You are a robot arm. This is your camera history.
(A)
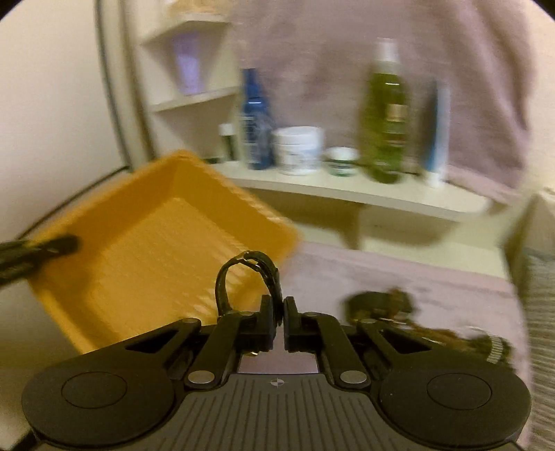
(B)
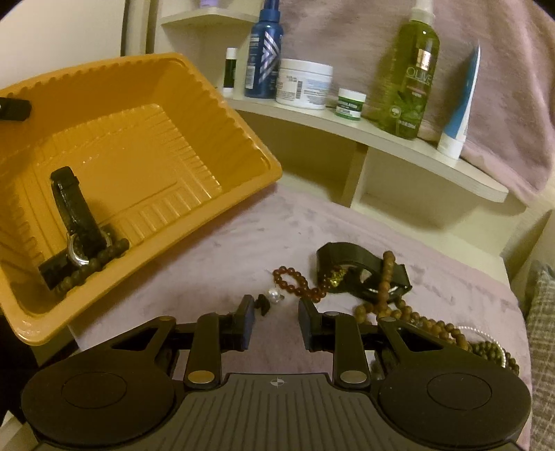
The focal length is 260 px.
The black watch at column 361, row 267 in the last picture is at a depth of 7 in.
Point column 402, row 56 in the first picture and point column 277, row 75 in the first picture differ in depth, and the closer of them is point column 402, row 56 in the first picture.
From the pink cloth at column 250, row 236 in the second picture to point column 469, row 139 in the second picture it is 11 in.
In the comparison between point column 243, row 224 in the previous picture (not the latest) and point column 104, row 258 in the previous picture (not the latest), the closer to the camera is point column 104, row 258 in the previous picture (not the latest).
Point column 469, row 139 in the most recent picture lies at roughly 9 in from the camera.
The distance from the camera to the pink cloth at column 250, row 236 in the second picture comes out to 9 in.
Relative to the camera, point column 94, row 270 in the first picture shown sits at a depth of 10 in.
